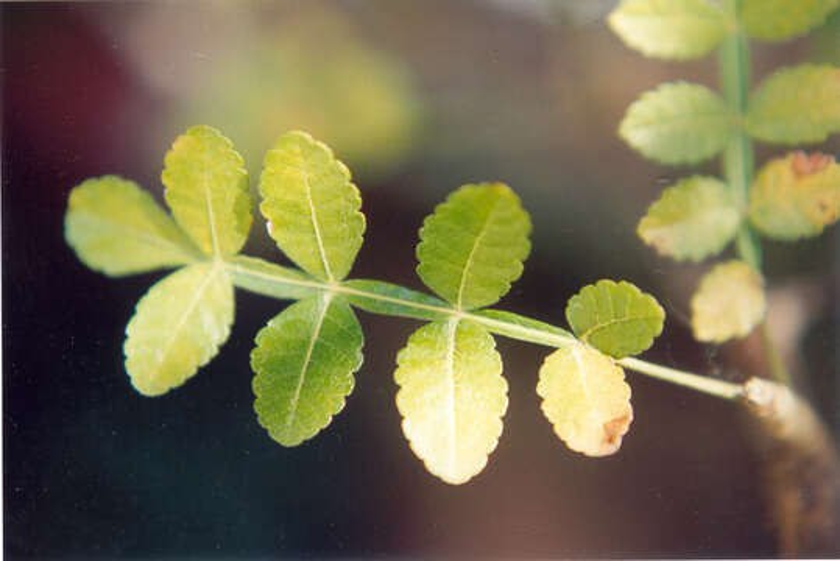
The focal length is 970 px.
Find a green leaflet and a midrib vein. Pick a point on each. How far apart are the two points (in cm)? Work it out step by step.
Green leaflet: pixel (451, 398), depth ≈ 9.2 cm
Midrib vein: pixel (451, 391), depth ≈ 9.3 cm
Difference across the image ≈ 0.1 cm
Depth difference = 9.3 - 9.2 = 0.1 cm
Total distance = √(difference across the image² + depth difference²) = √(0.1² + 0.1²) = 0.1 cm
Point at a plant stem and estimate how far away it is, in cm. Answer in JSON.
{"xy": [488, 323], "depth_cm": 9.4}
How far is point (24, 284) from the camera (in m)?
0.126
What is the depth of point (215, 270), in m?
0.099
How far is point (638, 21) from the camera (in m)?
0.112
